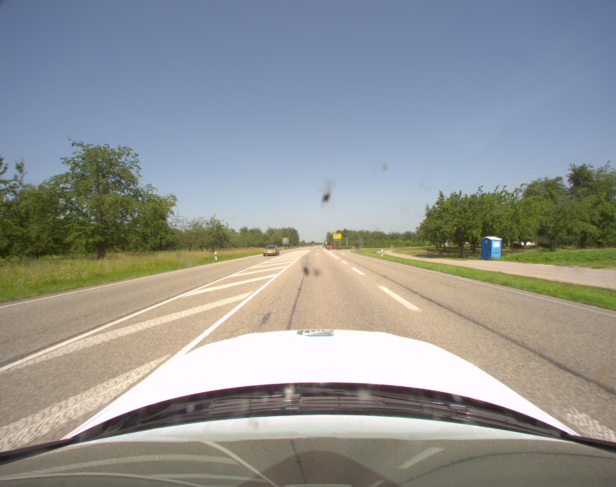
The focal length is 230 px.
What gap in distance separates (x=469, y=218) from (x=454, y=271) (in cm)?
1770

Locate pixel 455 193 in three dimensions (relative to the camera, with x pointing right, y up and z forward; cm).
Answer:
(1632, 546, 2621)

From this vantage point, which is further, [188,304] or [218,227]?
[218,227]

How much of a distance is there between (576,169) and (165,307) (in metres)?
65.7

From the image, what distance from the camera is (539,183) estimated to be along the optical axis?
4816 cm

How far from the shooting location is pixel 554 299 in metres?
5.71

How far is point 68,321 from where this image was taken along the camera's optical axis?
477 centimetres

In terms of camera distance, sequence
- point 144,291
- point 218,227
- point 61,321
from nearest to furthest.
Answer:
1. point 61,321
2. point 144,291
3. point 218,227

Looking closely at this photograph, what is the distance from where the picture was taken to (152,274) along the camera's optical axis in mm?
12700

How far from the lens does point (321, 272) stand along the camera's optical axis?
12210 millimetres

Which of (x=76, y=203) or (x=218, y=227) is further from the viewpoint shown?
(x=218, y=227)

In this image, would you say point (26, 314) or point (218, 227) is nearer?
point (26, 314)

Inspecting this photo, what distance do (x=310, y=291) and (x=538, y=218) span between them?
1386 inches

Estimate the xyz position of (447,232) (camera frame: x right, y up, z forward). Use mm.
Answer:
(14636, 986, 25001)

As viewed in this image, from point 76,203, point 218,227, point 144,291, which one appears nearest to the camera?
point 144,291

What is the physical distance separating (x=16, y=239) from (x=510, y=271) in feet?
119

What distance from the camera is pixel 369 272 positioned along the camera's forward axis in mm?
11849

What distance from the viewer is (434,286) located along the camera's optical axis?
7724mm

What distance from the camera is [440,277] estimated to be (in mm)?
9728

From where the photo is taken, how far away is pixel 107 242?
2071cm

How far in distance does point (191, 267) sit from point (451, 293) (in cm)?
1571

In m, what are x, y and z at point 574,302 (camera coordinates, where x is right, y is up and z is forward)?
(6.20, -1.41, 5.44)

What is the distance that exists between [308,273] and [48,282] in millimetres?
10827
